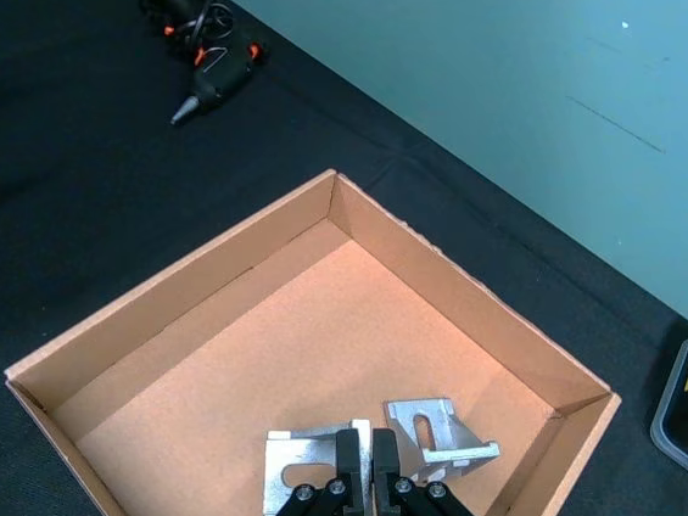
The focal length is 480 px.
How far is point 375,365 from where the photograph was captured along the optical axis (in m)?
0.265

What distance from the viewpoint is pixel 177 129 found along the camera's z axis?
354 mm

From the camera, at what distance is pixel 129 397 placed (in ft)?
0.757

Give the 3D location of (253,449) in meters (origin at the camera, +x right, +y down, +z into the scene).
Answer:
(-0.043, 0.092, 0.226)

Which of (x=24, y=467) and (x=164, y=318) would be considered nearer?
(x=24, y=467)

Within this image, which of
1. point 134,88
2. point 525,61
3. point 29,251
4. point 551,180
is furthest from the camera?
point 551,180

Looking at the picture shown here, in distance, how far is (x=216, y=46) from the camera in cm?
37.6

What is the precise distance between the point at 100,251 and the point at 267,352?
0.390 feet

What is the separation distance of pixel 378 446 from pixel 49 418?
0.539 ft

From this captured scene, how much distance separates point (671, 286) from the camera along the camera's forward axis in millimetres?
610

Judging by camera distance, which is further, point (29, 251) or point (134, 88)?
point (134, 88)

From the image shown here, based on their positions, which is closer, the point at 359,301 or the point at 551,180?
the point at 359,301

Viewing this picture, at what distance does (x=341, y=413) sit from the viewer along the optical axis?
245mm

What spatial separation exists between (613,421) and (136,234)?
30.3 centimetres

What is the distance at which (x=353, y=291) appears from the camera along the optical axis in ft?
0.961

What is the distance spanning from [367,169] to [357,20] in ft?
1.560

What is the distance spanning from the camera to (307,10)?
0.798 meters

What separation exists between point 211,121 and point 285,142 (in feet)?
0.195

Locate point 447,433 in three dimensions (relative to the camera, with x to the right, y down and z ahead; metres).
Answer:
(0.052, 0.089, 0.241)

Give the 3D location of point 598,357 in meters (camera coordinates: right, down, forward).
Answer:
(0.158, 0.062, 0.300)

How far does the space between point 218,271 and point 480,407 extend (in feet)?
0.532

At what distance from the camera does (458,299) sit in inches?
10.99

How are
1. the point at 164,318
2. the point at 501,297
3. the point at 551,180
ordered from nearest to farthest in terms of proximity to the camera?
the point at 164,318 → the point at 501,297 → the point at 551,180
